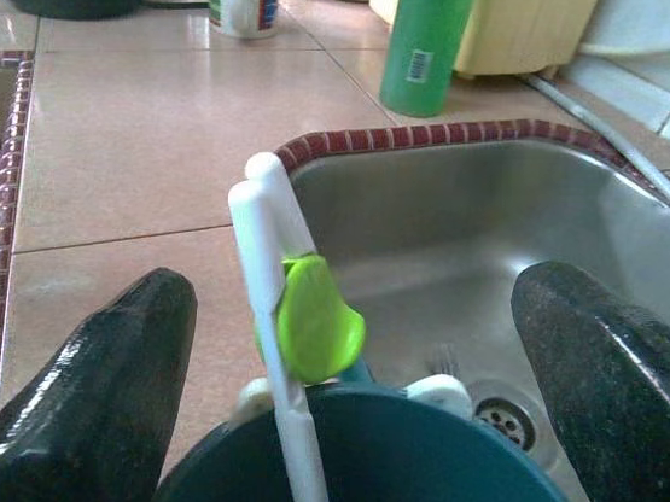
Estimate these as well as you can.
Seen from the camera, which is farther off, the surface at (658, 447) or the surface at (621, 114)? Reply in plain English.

The surface at (621, 114) is deeper.

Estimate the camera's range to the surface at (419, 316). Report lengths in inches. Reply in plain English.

The camera is 18.8 inches from the surface at (419, 316).

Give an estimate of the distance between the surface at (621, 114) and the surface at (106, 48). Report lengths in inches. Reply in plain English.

Roughly 20.4 inches in a straight line.

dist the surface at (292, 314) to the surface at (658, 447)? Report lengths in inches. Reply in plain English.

approx 2.7 inches

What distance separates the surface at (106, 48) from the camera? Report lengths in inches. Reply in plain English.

Approximately 18.3 inches.

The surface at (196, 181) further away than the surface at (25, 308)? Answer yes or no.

Yes.

